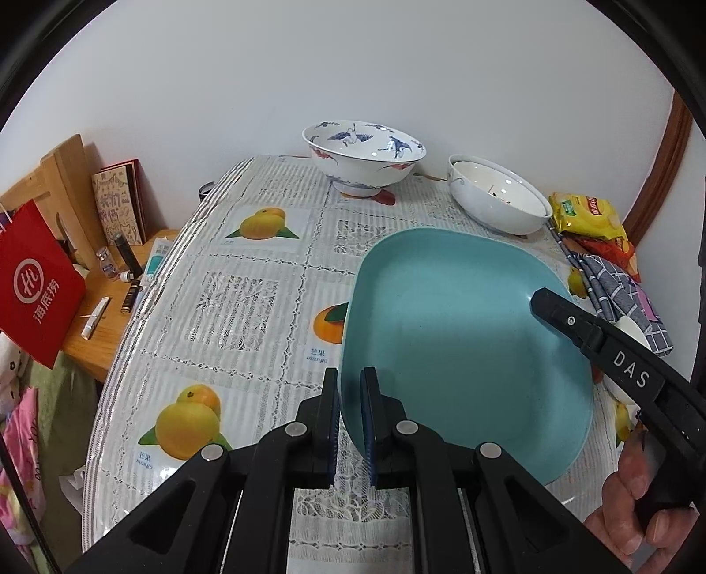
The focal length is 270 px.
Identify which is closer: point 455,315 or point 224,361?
point 455,315

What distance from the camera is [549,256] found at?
0.356 metres

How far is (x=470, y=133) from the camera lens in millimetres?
384

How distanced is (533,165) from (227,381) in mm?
627

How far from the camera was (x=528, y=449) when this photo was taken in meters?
0.115

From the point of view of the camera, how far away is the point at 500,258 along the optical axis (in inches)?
6.05

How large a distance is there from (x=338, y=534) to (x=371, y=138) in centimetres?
51.1

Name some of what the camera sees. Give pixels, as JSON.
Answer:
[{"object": "cluttered wooden side table", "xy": [110, 309]}, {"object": "blue-and-white crane-painted porcelain bowl", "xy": [364, 157]}, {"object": "red paper shopping bag", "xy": [38, 283]}]

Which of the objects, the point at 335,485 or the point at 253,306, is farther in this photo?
the point at 253,306

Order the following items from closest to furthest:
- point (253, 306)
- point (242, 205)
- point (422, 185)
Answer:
1. point (253, 306)
2. point (242, 205)
3. point (422, 185)

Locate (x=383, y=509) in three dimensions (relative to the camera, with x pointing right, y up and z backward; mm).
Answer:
(24, -138, -147)

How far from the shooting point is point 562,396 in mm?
120

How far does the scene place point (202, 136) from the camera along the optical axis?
0.397 metres

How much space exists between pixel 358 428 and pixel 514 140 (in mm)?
555

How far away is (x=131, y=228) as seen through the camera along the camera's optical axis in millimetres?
475

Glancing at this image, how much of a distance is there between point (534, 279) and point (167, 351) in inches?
11.44

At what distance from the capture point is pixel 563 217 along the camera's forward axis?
376mm

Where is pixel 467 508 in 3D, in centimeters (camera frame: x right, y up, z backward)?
(3.4, -5.8, -5.6)
